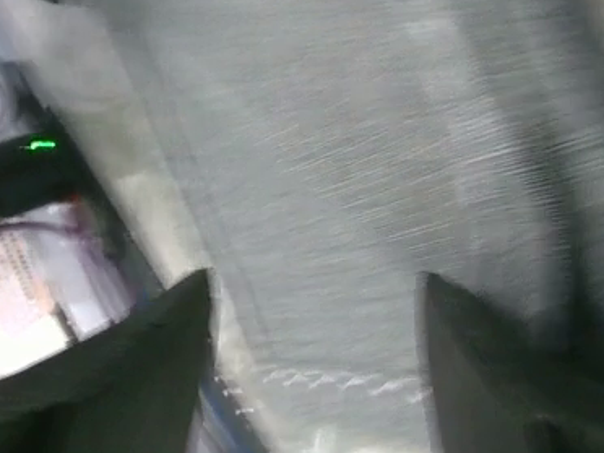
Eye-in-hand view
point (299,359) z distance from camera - 30.8 centimetres
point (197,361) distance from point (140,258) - 37.2 centimetres
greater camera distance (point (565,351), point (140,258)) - point (140,258)
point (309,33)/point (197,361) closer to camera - point (197,361)
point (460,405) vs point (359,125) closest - point (460,405)
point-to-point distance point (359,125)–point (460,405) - 10.6 centimetres
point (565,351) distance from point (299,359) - 17.0 centimetres
